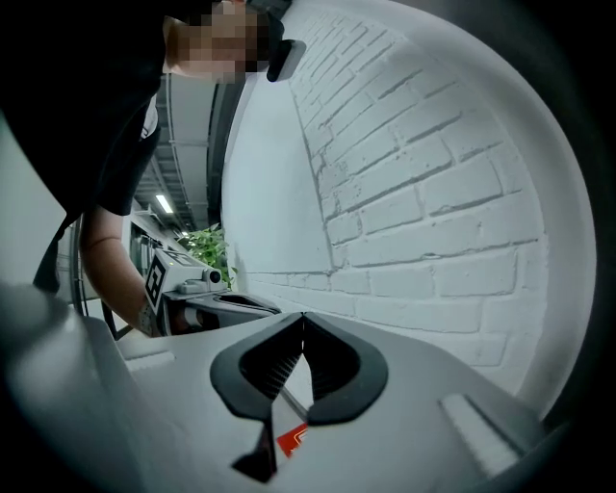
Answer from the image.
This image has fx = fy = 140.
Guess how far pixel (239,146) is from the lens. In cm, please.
108.5 cm.
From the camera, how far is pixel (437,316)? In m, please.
0.176 m.
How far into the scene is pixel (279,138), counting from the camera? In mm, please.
513 mm.
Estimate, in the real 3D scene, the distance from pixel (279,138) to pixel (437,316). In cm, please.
72.4 cm.
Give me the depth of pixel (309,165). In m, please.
0.389 m.
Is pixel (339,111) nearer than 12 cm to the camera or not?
No.
